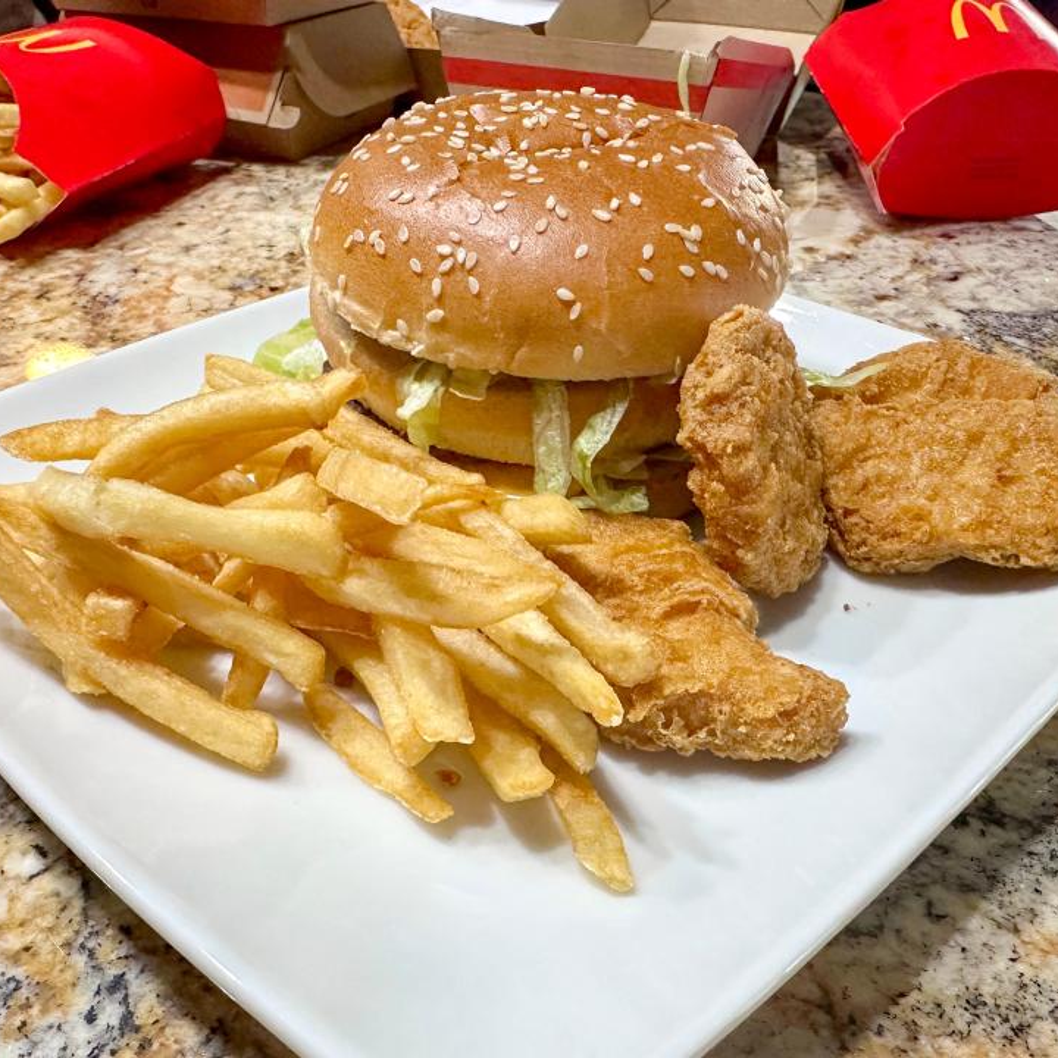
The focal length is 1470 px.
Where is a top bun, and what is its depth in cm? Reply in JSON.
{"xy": [548, 235], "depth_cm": 28.6}
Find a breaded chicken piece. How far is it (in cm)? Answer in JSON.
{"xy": [701, 651], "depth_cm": 25.5}
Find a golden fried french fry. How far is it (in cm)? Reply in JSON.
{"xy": [65, 617], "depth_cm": 24.4}
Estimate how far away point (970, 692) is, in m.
0.264
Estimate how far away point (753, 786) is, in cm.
24.8
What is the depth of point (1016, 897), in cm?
24.0
